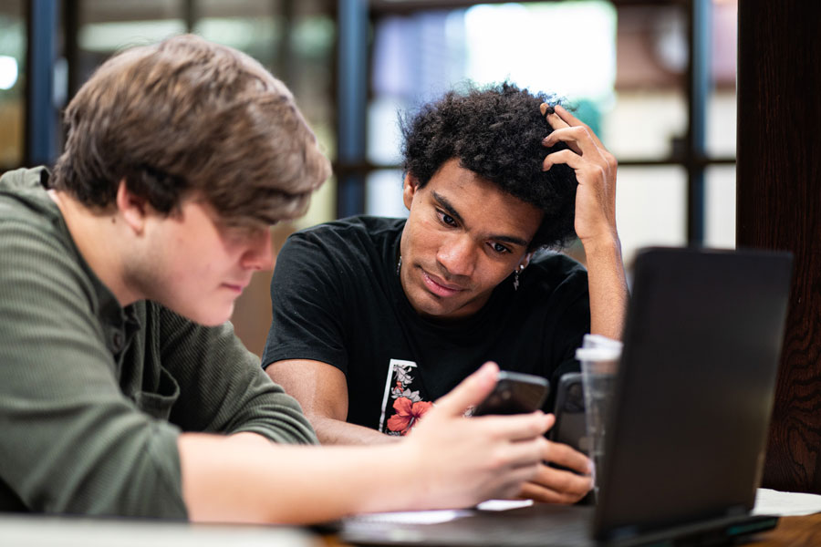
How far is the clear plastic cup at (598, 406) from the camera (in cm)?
263.3
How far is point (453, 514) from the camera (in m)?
2.57
